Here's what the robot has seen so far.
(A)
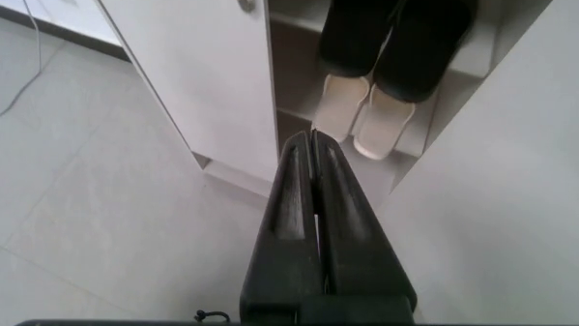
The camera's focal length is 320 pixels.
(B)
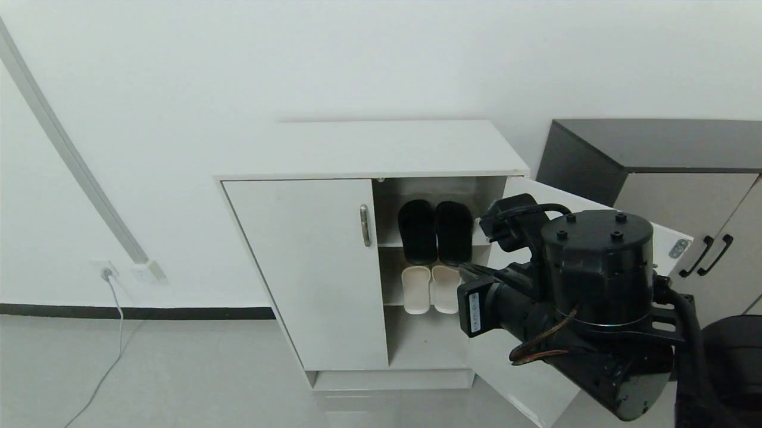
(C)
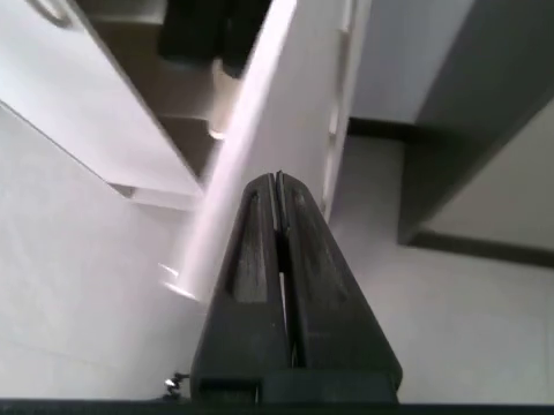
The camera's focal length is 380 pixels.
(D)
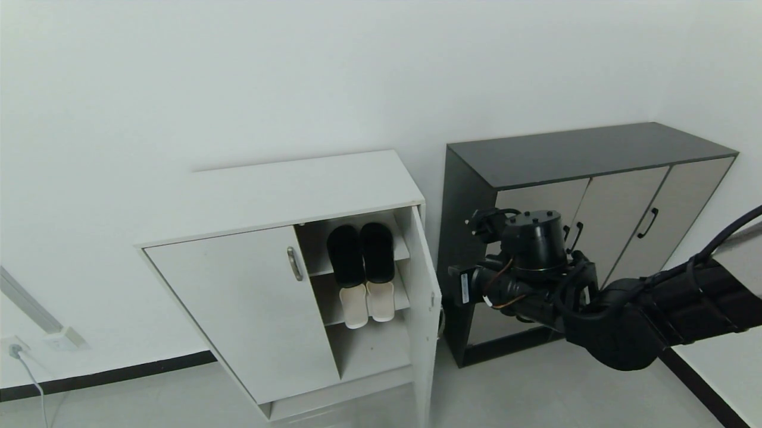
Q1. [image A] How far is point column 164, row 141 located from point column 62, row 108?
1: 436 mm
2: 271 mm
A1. 1: 436 mm

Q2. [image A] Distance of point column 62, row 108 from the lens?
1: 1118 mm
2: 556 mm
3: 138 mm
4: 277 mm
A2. 1: 1118 mm

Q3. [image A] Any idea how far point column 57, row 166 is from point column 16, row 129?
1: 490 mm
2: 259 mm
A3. 2: 259 mm

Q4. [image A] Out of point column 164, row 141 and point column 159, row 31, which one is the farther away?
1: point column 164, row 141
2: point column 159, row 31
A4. 1: point column 164, row 141

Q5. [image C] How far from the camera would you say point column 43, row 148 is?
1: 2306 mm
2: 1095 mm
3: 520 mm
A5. 2: 1095 mm

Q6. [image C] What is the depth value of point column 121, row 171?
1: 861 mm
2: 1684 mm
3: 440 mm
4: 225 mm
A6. 1: 861 mm

